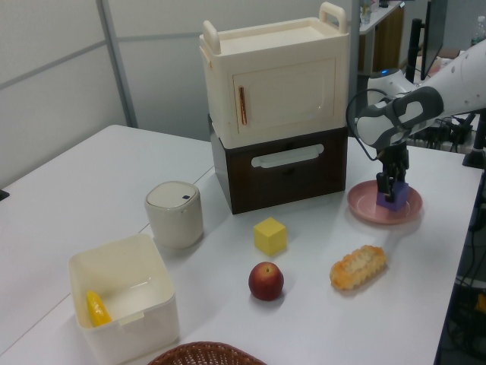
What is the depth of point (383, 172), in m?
1.19
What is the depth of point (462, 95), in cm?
80.9
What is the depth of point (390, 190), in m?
1.22
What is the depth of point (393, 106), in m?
0.93
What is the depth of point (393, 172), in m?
1.21
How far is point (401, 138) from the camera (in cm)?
103.2
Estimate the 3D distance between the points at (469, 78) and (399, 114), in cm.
16.4
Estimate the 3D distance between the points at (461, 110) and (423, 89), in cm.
7.7
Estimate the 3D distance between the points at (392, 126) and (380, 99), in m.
0.16
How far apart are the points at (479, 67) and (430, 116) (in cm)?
13.4
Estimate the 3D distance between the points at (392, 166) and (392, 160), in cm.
2.6
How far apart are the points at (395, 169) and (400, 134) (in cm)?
20.6
